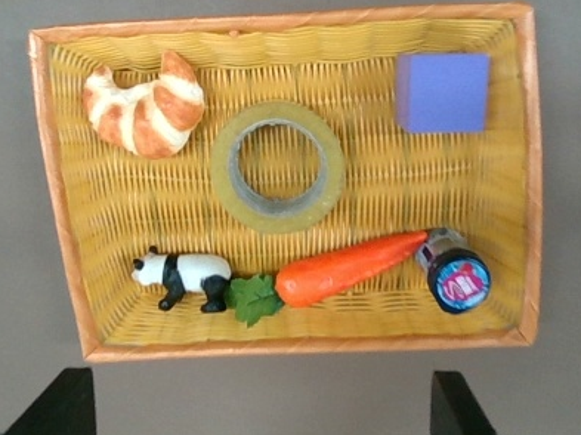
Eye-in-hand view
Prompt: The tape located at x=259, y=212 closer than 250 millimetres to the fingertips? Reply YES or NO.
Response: NO.

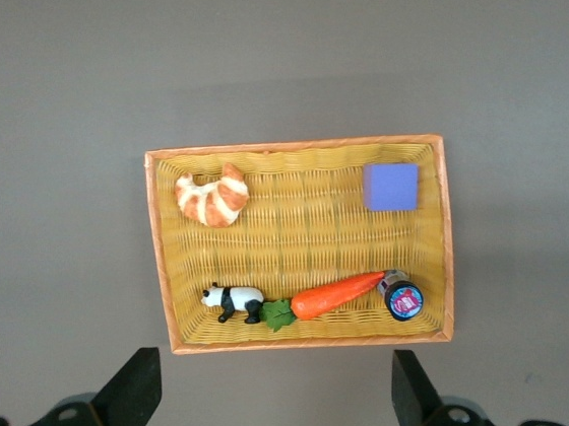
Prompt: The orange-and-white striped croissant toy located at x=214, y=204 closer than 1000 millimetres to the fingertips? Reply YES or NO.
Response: YES.

